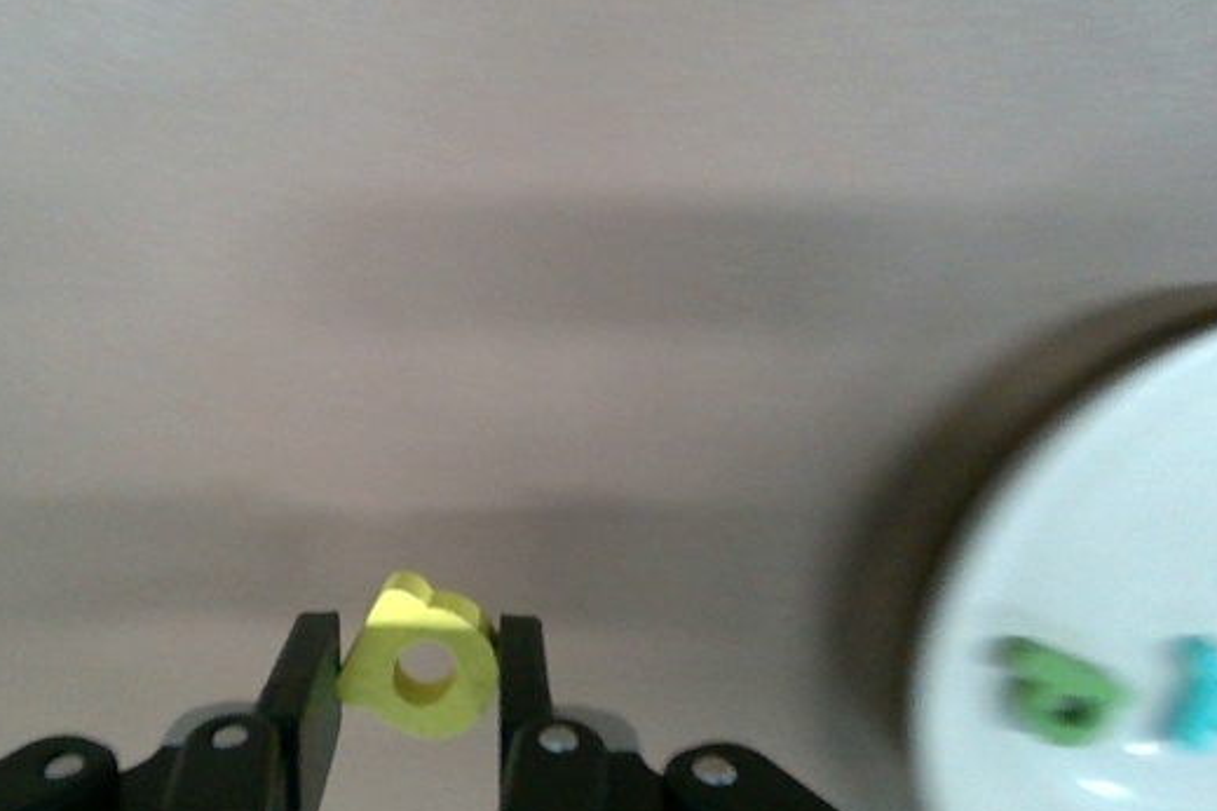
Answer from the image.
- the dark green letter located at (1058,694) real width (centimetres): 3.1
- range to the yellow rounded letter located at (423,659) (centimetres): 15.7
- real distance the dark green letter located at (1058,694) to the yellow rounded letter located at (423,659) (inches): 7.4
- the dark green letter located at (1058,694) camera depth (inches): 9.5
